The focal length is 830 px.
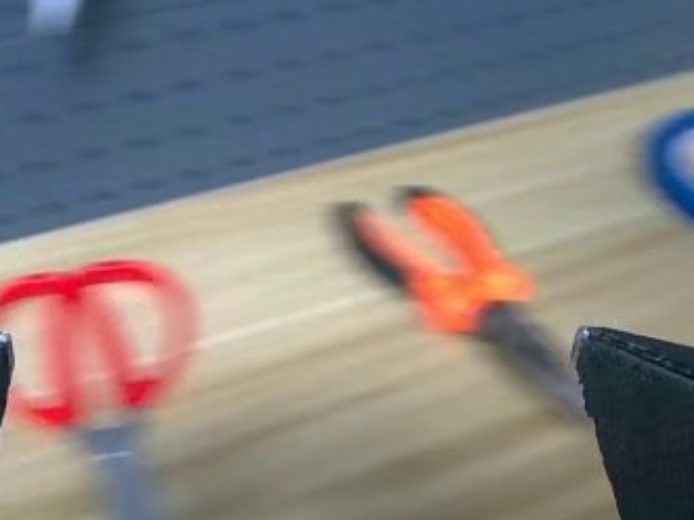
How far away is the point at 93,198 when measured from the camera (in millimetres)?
382

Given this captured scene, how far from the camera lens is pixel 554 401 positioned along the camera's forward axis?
12.79 inches

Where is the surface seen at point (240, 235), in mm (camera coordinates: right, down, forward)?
(-51, -11, 386)

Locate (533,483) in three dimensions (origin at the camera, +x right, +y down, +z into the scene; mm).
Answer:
(64, 78, 297)

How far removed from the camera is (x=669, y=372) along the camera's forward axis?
3.55 inches

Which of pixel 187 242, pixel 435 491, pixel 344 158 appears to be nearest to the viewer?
pixel 435 491

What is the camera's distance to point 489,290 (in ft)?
1.15

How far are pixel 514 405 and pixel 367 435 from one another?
5.8cm

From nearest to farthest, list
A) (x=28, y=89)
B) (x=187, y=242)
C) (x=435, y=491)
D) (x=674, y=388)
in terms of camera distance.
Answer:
(x=674, y=388) → (x=435, y=491) → (x=28, y=89) → (x=187, y=242)

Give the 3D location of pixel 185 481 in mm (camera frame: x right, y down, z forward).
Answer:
(-57, 78, 284)

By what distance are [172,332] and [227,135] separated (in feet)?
0.36

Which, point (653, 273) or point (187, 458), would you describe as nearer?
point (187, 458)

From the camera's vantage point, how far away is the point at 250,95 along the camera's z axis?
1.274 ft

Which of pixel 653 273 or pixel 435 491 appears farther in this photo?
pixel 653 273

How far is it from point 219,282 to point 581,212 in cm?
17.8

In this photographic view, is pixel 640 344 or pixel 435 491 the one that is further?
pixel 435 491

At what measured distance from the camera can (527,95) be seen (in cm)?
47.3

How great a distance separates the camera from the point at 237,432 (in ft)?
0.99

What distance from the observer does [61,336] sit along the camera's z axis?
0.33 metres

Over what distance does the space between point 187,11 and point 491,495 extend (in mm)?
227

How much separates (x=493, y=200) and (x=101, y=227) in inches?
7.50

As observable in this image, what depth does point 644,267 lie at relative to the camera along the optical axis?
0.39m

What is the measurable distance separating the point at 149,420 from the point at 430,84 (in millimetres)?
232
